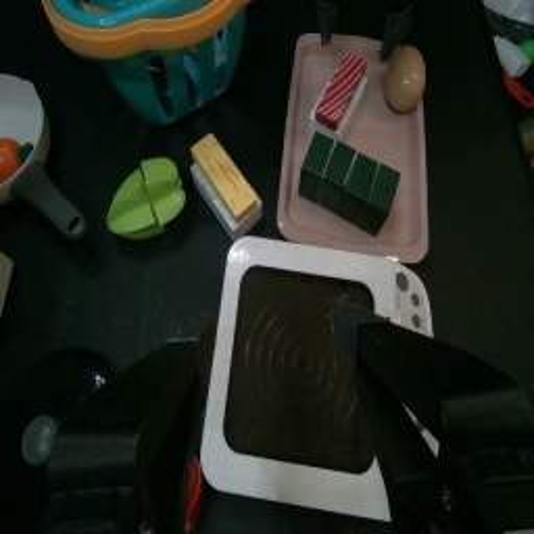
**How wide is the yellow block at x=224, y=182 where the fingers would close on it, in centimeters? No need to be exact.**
roughly 4 cm

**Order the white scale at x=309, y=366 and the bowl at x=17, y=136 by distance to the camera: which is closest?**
The white scale is closer.

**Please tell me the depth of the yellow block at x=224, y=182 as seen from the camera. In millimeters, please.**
Around 313 mm.

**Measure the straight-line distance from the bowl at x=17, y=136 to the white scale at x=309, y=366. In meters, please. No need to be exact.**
Around 0.37 m, point to point.

